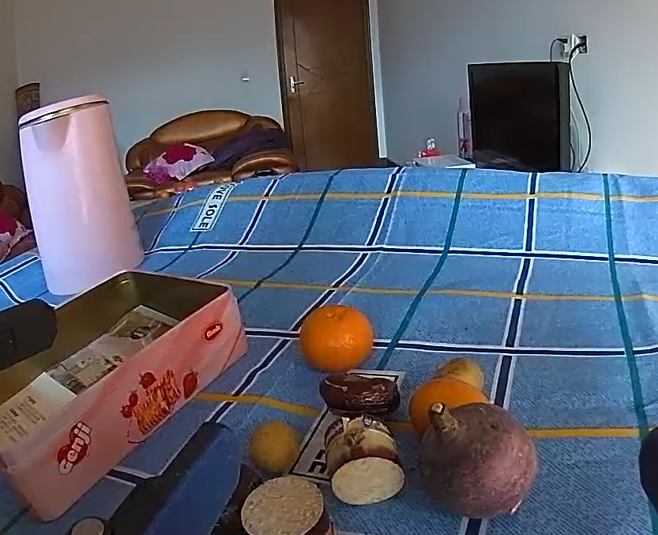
How far is point (608,126) from where the picture was taken?
144.0 cm.
depth from camera for the small yellow fruit at (272,445)
22.2 cm, roughly.
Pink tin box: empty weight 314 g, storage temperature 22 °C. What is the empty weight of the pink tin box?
314 g
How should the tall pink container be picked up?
Grip it firmly around its body and keep it upright in case there is liquid inside.
I'm trying to tell which is farther from the camera, the open pink tin box at (117,384) or the dark purple round fruit at (478,469).
the open pink tin box
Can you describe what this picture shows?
Fruit, root vegetables, an open pink tin and a pink jug-like container sit on a blue checked cloth, with a brown sofa, a door and a dark screen in the room behind.
Say how much deeper point (606,95) sits than point (171,487).
Close to 133.0 cm.
